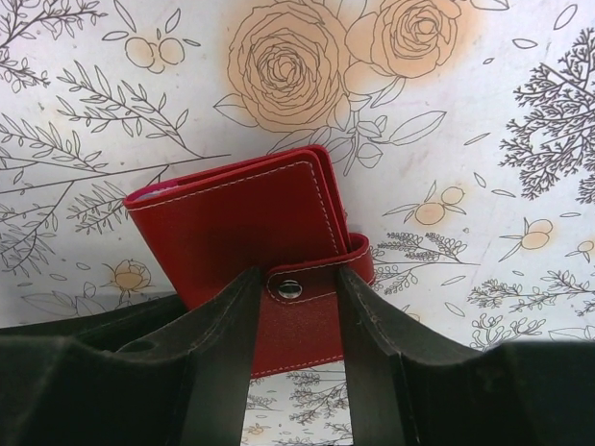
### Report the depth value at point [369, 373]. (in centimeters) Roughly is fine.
~8 cm.

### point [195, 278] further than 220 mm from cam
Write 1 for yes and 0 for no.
0

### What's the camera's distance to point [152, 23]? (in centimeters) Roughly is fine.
~12 cm.

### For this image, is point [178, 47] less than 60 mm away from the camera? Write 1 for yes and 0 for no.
0

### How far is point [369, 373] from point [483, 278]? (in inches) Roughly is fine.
~4 in.

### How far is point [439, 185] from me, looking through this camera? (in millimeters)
~144 mm.

